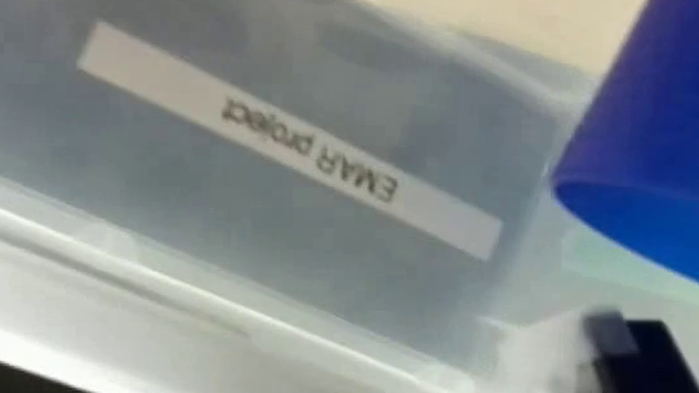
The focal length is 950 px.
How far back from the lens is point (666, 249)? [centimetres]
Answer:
20.5 centimetres.
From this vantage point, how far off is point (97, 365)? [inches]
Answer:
7.1 inches.
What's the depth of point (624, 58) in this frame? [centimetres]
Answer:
17.7 centimetres.
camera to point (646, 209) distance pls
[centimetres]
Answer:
19.8 centimetres.
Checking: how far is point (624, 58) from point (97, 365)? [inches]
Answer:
4.5 inches.
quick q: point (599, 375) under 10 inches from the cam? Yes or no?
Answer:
Yes.
